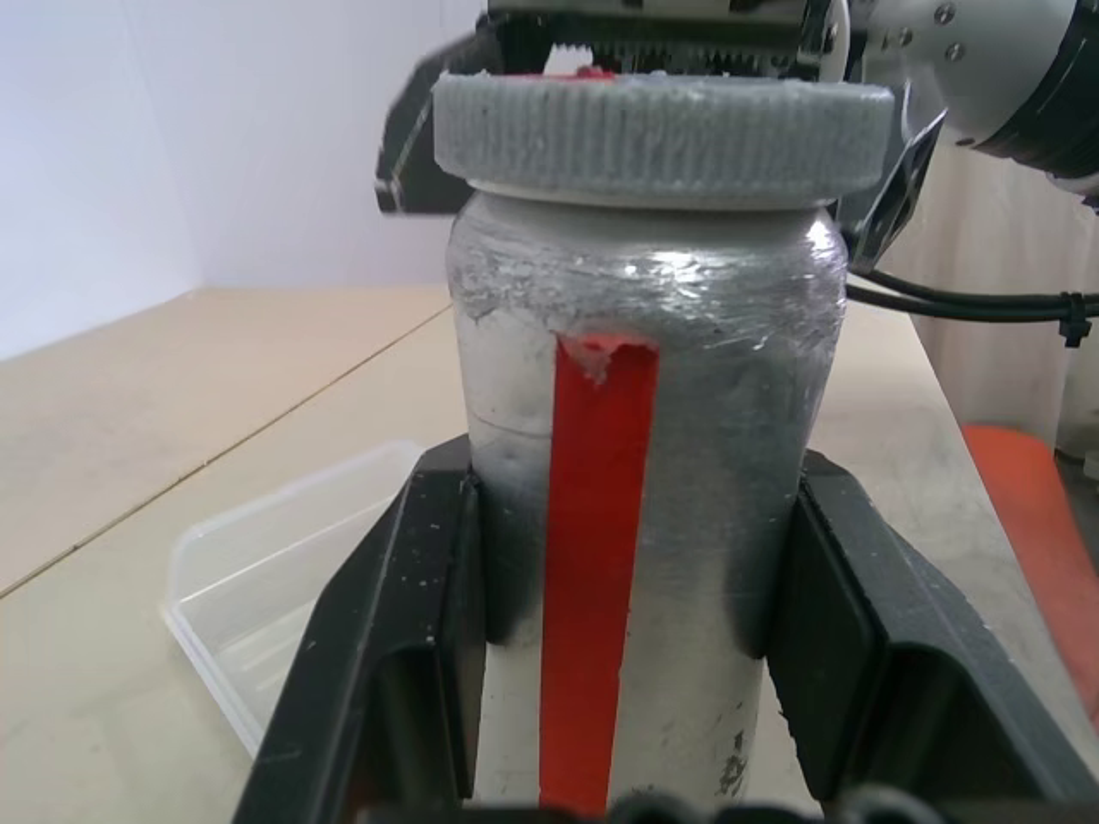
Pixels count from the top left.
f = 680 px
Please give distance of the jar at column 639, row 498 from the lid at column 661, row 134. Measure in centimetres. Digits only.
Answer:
3
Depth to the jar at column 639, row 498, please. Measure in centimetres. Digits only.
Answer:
7
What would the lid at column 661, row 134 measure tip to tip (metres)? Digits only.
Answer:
0.04
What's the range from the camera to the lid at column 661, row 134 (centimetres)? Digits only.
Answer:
6
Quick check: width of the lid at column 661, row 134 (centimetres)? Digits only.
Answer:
1
